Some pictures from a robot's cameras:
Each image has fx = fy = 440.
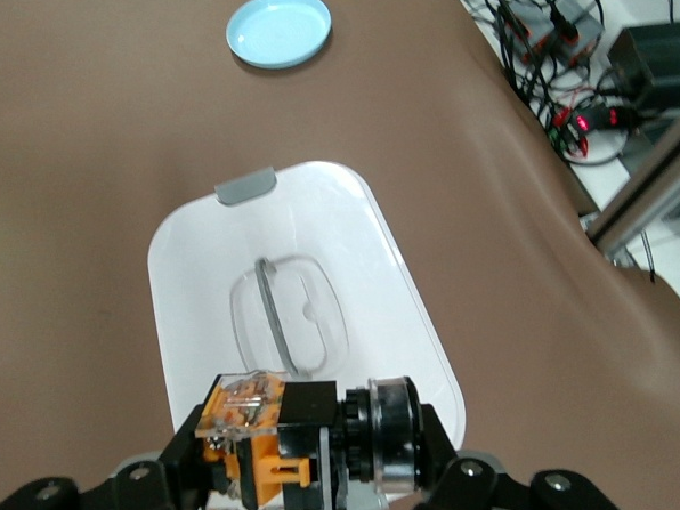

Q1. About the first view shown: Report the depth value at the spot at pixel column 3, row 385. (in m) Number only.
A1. 0.57

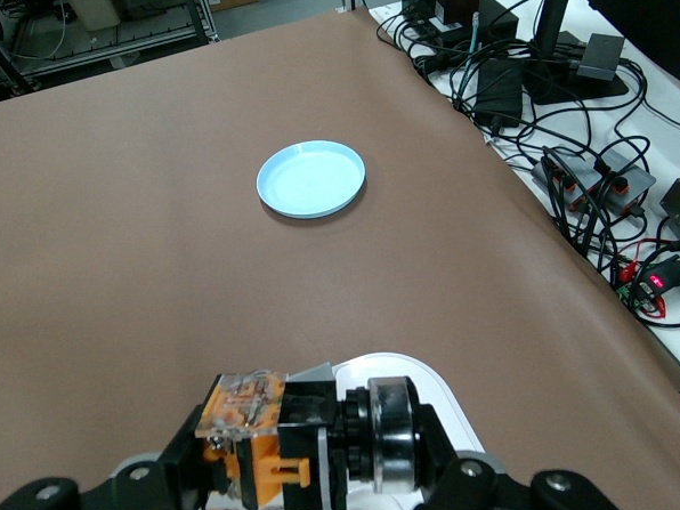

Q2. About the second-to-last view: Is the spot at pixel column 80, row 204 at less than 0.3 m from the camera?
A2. no

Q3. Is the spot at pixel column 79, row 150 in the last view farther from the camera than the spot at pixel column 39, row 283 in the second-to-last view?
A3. yes

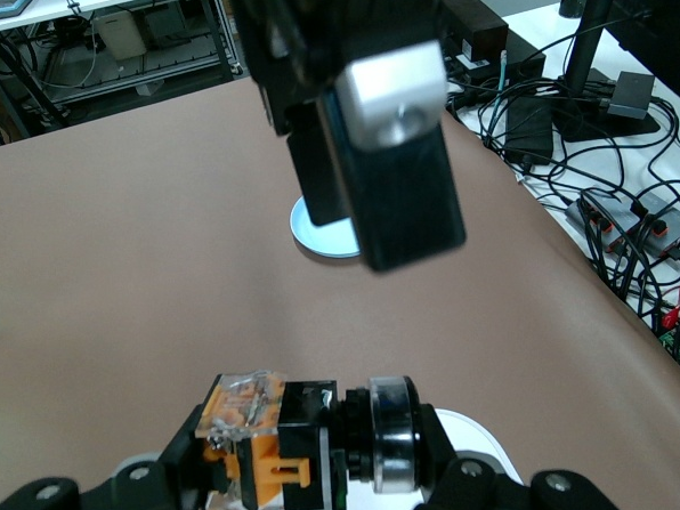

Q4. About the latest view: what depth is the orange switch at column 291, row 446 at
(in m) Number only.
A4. 0.12

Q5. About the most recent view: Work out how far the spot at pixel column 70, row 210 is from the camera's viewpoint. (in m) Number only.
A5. 0.91

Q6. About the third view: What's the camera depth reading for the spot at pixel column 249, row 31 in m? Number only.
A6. 0.16

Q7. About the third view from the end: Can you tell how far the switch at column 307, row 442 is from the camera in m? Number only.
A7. 0.12

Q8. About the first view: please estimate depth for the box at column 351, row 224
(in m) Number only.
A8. 0.44

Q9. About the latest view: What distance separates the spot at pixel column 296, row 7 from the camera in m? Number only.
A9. 0.11

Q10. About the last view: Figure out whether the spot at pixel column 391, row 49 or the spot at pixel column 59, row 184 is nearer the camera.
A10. spot at pixel column 391, row 49

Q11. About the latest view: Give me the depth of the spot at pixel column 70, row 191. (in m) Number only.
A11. 0.95

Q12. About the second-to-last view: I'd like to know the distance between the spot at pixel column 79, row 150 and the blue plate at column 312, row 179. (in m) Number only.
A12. 0.52

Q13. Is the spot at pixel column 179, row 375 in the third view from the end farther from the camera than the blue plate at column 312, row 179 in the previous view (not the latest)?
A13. no

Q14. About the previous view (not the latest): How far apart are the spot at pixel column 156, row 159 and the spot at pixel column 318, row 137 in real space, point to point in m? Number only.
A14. 0.32

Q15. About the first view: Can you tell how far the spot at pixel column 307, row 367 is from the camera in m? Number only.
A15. 0.39

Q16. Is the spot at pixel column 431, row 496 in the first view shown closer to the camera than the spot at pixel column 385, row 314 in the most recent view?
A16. yes

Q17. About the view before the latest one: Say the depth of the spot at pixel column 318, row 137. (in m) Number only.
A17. 0.86

